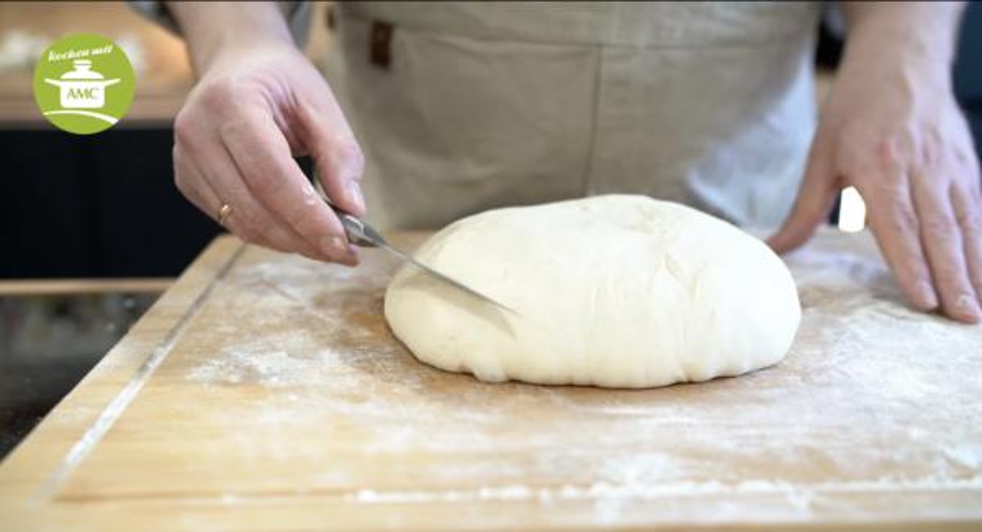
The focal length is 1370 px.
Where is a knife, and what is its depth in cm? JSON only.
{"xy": [377, 239], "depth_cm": 76.6}
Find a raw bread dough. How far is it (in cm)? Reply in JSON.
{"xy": [598, 297], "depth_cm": 73.7}
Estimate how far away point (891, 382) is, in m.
0.739
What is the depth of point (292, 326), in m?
0.805
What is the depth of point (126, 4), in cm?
92.8
